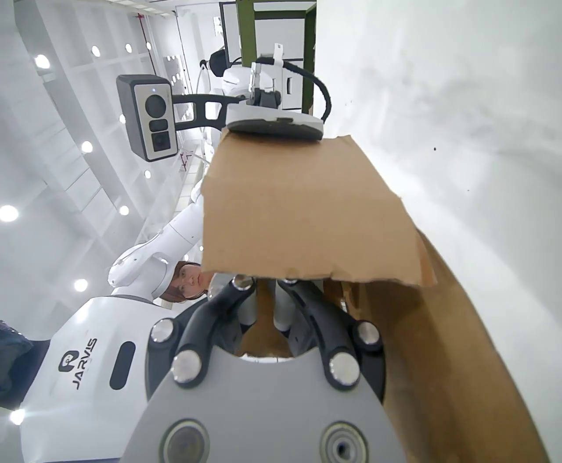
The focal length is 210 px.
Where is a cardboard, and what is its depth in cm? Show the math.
Location: (290, 208)
Opposite edges: (205, 201), (405, 212)
Size in pixels = √((405 - 205)² + (212 - 201)²) = 200 px
Physical size ≈ 7.2 cm
Distance from the camera = focal length × physical size / size in pixels = 210 × 7.2 / 200 = 7.6 cm
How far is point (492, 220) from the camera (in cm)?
16.3
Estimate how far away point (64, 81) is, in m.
3.273
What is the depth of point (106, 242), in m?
4.170
